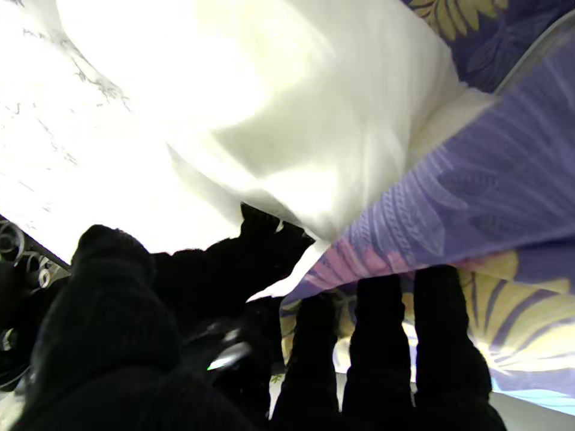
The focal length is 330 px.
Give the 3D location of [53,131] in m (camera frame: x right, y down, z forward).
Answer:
(-0.285, -0.102, 0.418)

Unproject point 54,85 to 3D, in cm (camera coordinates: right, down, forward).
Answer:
(-24.2, -13.5, 35.8)

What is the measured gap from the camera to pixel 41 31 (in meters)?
0.31

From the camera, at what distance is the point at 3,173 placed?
0.57m

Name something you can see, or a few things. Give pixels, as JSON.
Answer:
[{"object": "pillow", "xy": [288, 107]}, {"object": "blue cloth", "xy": [527, 179]}]

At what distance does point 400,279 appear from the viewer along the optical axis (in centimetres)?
12.4

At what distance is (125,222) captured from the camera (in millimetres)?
507

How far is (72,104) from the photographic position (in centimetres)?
36.6

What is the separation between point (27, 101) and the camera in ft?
1.30

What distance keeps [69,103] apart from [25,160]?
8.12 inches

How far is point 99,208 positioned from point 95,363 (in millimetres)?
516

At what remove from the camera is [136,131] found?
1.152 feet

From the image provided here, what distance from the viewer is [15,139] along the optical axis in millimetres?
473
